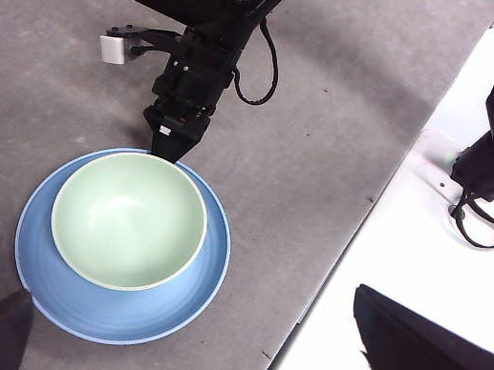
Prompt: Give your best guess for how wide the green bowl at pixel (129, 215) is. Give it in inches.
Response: Roughly 5.4 inches.

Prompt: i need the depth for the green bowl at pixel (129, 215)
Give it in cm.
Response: Roughly 42.8 centimeters.

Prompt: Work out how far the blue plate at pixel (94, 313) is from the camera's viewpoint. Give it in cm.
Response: Roughly 37.2 centimeters.

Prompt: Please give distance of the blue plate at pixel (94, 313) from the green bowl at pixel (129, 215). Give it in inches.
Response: Roughly 3.9 inches.

